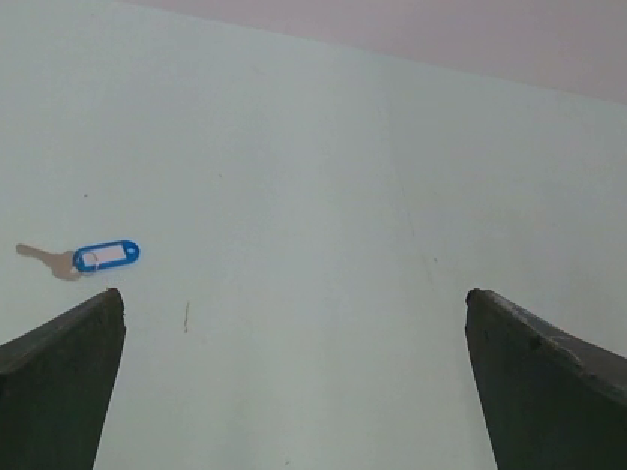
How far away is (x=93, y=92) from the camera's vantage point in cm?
54.4

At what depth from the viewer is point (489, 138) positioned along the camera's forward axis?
640 mm

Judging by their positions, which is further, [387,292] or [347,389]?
[387,292]

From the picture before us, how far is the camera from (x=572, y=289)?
0.533m

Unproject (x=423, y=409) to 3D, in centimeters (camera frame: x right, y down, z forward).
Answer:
(7.9, 12.6, 42.4)

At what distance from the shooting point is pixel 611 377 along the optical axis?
0.297 ft

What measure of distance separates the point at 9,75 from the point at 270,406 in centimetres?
38.8

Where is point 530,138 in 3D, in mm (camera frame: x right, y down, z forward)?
(241, -107, 656)

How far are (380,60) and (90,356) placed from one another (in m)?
0.614

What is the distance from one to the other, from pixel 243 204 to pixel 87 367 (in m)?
0.385

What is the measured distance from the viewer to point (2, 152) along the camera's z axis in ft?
1.561

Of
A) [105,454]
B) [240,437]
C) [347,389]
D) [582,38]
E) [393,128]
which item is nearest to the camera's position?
[105,454]

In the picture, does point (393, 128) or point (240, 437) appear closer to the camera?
point (240, 437)

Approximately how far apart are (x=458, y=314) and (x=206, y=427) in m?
0.225

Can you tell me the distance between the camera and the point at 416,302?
48.4 cm

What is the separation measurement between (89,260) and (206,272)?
0.087 m

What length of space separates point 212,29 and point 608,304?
48.9 cm

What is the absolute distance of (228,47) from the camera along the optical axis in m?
0.632

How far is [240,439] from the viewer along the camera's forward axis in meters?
0.379

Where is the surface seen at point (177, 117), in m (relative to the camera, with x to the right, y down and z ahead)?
(-0.128, -0.110, 0.549)

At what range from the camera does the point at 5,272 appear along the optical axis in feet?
1.347

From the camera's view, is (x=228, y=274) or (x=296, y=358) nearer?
(x=296, y=358)

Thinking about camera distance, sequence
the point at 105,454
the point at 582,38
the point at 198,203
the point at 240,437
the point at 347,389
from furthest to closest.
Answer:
the point at 582,38 → the point at 198,203 → the point at 347,389 → the point at 240,437 → the point at 105,454
